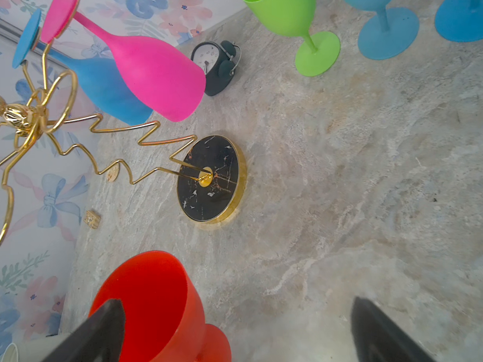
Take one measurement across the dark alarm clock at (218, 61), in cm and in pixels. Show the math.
True span ≈ 8.7 cm
Opposite edges: (210, 41), (228, 83)
Span in pixels = √((228 - 210)² + (83 - 41)²) = 46 px
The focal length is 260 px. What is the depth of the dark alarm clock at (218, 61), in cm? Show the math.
Depth = focal length · true span / span in pixels = 260 · 8.7 / 46 = 49.2 cm
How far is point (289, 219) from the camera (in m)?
0.392
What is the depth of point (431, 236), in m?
0.288
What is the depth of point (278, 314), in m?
0.366
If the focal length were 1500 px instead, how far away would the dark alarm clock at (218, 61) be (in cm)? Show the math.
Depth = focal length · true span / span in pixels = 1500 · 8.7 / 46 = 283.7 cm
